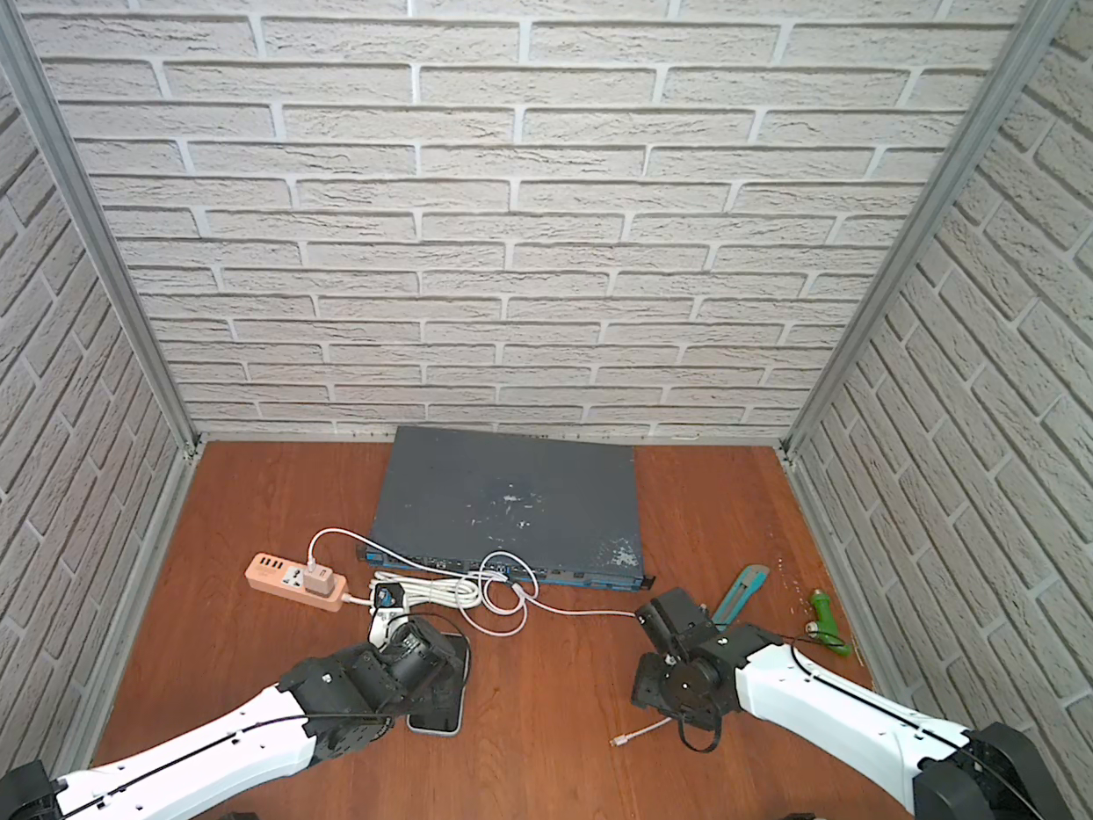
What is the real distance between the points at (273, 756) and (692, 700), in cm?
45.9
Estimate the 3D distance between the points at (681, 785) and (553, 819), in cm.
17.8
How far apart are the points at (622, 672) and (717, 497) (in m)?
0.408
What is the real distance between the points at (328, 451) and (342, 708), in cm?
74.2
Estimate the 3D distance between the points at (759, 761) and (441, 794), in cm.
43.2
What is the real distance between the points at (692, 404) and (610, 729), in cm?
64.1
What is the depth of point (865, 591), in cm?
106.7
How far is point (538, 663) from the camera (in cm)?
94.7
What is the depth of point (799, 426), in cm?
121.9
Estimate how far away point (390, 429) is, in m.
1.246
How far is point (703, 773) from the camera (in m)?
0.849
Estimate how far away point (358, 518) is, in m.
1.117
